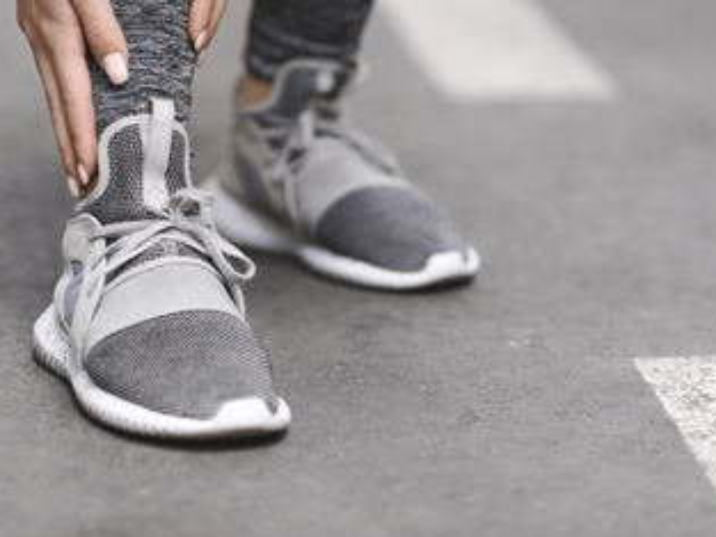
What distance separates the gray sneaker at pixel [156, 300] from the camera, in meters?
1.11 m.
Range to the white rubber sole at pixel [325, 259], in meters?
1.31 m.
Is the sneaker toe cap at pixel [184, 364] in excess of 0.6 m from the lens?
Yes.
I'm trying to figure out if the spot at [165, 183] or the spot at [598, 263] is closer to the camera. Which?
The spot at [165, 183].
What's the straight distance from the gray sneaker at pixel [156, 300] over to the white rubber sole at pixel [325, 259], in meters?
0.22 m.
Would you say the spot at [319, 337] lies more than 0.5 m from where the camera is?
Yes.
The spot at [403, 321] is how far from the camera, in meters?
1.24 m.
